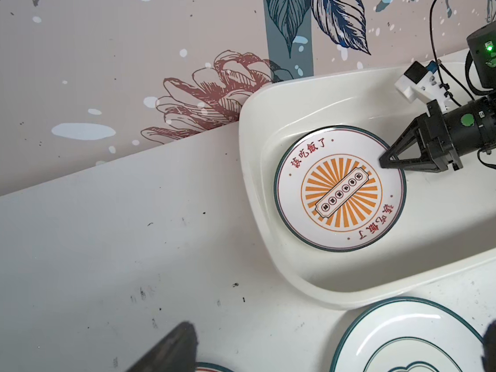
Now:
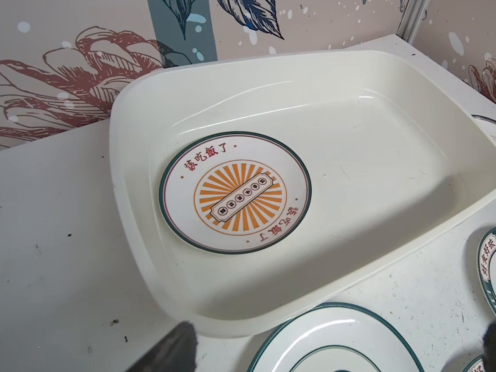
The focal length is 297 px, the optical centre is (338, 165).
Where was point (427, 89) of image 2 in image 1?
out of view
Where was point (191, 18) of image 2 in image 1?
[296, 39]
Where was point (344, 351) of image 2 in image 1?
[425, 345]
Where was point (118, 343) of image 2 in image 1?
[238, 302]
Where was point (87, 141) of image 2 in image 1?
[215, 141]
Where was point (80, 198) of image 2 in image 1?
[211, 185]
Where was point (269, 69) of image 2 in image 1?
[359, 82]
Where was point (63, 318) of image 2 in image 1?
[201, 276]
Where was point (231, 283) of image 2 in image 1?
[325, 267]
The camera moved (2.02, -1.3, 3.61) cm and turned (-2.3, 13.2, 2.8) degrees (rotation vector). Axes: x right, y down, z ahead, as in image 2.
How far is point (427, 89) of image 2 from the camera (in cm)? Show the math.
Same point in image 1: out of view, so can't triangulate
Depth ≈ 51.9 cm
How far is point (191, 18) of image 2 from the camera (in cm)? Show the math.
Same point in image 1: (296, 39)
Lens distortion: small, but non-square pixels can throw off triangulation
Depth ≈ 43.7 cm
